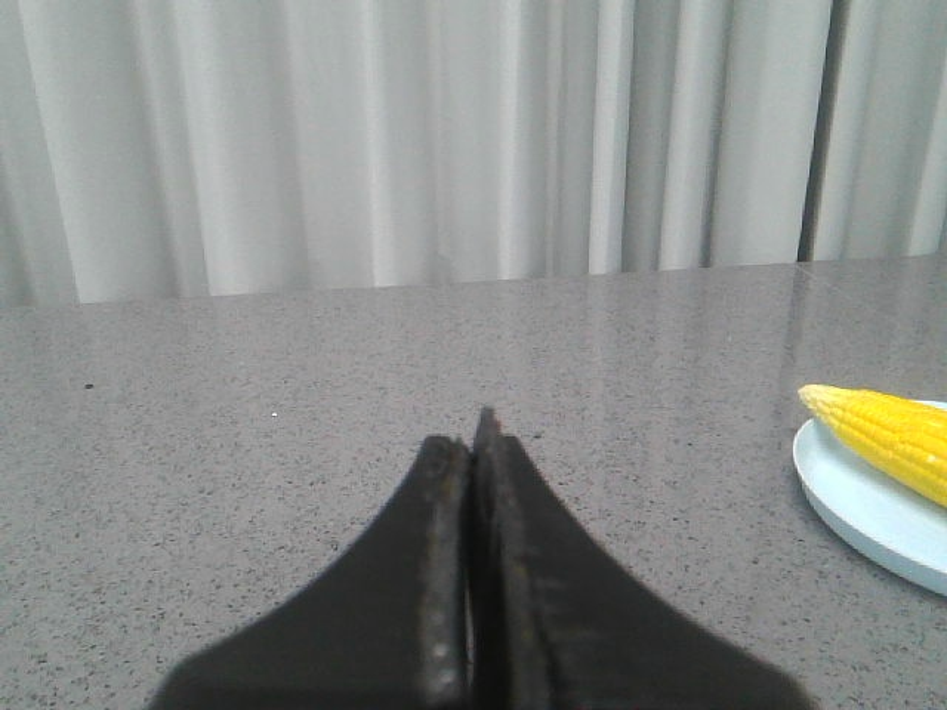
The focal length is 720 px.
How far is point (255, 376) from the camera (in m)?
0.579
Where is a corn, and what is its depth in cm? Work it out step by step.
Pixel: (898, 435)
Edges: (866, 459), (900, 398)
Size in pixels = √((900 − 866)² + (459 − 398)²) = 70 px
True size ≈ 4.0 cm
Distance from the camera = focal length × true size ÷ size in pixels = 720 × 4.0 ÷ 70 = 41.1 cm
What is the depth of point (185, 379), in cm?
57.9
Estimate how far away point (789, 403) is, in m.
0.517
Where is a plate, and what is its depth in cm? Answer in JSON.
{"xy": [879, 516], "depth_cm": 38.5}
